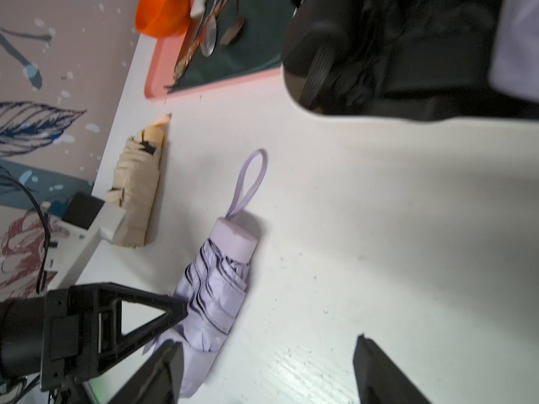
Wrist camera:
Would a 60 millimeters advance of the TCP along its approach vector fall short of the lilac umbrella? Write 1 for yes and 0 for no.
1
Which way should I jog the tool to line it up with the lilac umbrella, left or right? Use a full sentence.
The lateral correction needed for the lilac umbrella is to the left.
